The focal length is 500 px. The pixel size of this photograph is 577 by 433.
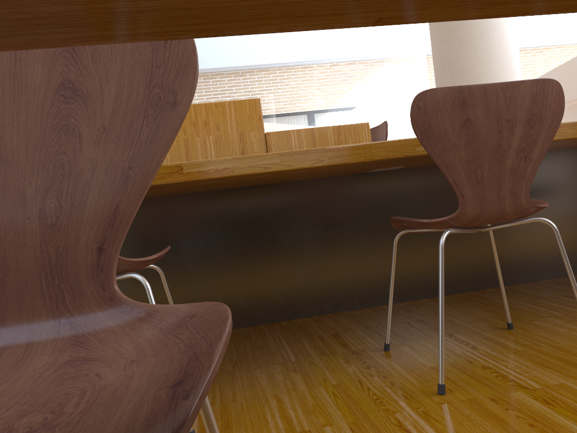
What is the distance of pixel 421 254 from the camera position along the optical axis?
83.1 inches

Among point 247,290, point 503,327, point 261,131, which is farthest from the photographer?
point 261,131

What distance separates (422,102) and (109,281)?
871mm

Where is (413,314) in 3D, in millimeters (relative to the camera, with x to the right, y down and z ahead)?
(470, 368, 1883)

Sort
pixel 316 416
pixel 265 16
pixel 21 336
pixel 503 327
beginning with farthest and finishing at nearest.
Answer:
1. pixel 503 327
2. pixel 316 416
3. pixel 21 336
4. pixel 265 16

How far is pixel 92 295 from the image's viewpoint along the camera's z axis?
0.47 meters

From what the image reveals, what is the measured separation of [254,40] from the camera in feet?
22.1

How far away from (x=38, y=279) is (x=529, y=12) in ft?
1.47

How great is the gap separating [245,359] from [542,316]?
98 cm

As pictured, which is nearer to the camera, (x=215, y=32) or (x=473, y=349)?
(x=215, y=32)

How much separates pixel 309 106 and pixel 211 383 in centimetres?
680

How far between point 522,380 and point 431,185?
3.55 ft

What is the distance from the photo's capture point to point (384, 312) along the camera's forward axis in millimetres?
1964

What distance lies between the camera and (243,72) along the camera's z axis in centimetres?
672

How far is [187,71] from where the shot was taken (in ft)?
1.66

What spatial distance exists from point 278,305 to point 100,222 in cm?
158

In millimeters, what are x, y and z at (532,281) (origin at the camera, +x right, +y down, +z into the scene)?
(1072, 286, 2192)

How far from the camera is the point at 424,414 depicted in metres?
1.05

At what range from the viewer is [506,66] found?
2.47 meters

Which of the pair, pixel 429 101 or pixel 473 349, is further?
pixel 473 349

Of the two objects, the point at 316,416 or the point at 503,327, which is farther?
the point at 503,327

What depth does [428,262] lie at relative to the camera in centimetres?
211

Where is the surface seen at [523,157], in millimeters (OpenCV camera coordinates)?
(557, -140, 1185)
